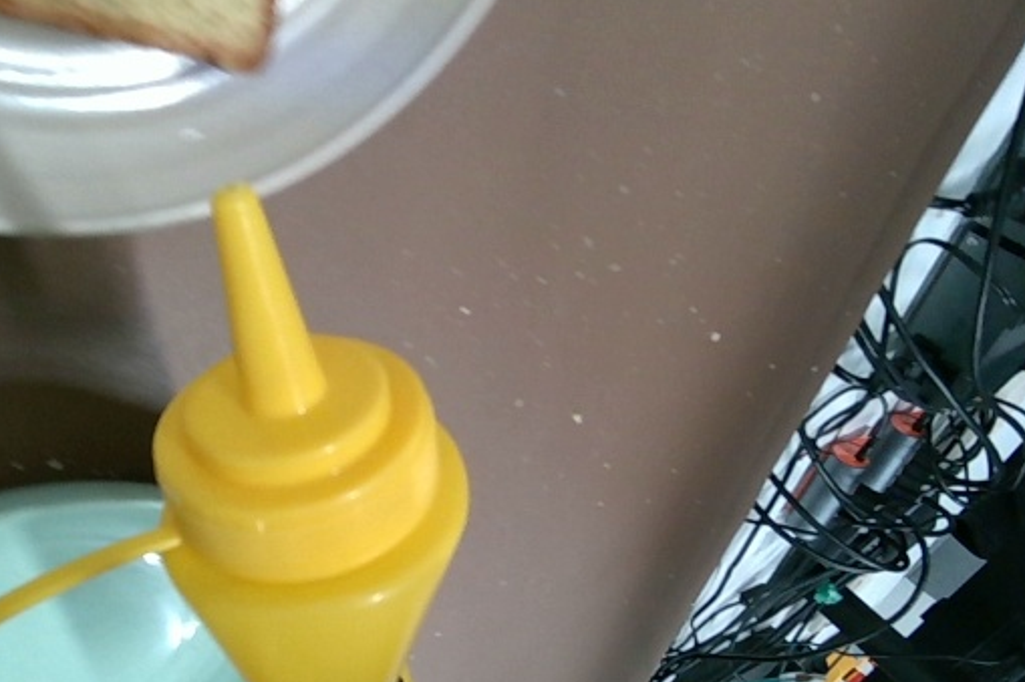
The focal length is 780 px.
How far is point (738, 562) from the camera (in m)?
0.696
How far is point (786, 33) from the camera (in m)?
0.277
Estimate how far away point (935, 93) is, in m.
0.361
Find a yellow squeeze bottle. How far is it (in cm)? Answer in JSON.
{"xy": [311, 473], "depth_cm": 10.0}
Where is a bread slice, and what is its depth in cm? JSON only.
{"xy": [198, 3], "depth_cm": 14.9}
